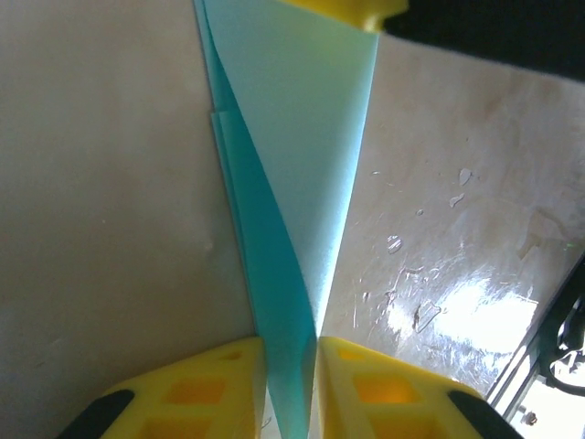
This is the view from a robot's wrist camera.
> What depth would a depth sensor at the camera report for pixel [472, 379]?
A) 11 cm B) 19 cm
B)
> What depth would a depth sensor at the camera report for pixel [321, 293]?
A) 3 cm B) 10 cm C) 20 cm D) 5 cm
B)
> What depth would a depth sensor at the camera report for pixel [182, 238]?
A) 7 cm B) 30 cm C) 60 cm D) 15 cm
A)
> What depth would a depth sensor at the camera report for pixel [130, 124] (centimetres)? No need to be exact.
6 cm
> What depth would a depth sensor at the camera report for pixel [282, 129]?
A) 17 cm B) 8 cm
B)
